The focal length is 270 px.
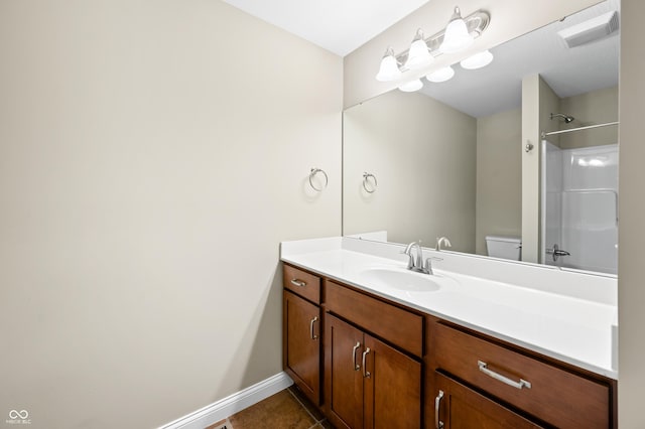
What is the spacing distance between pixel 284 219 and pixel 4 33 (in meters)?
1.43

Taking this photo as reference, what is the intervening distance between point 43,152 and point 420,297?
63.8 inches

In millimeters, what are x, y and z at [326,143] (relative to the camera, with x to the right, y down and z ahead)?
(26, -527, 2006)

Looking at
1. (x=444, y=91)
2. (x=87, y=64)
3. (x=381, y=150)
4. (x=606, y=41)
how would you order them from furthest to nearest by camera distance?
(x=381, y=150), (x=444, y=91), (x=87, y=64), (x=606, y=41)

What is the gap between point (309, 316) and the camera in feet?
5.04

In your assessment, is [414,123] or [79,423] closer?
[79,423]

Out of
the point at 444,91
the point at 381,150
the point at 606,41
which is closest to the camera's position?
the point at 606,41

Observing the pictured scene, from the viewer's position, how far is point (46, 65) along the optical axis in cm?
110

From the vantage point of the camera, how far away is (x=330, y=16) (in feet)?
5.44

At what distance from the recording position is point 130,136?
1.28 metres

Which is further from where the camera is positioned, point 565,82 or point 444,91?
point 444,91

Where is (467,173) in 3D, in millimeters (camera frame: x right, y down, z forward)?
(763, -215, 1427)

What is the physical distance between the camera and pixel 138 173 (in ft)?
4.26

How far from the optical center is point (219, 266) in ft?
5.09

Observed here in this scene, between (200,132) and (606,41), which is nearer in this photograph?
(606,41)

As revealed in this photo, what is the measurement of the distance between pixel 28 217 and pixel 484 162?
202cm

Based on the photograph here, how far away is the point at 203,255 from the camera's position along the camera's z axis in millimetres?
1495

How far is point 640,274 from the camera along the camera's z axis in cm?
57

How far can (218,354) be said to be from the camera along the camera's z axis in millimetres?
1548

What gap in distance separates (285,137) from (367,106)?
0.65 m

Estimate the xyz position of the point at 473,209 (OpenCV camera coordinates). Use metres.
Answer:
(0.78, -0.02, 1.40)

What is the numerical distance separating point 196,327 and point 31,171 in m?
1.00

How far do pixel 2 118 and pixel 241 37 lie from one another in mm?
1156
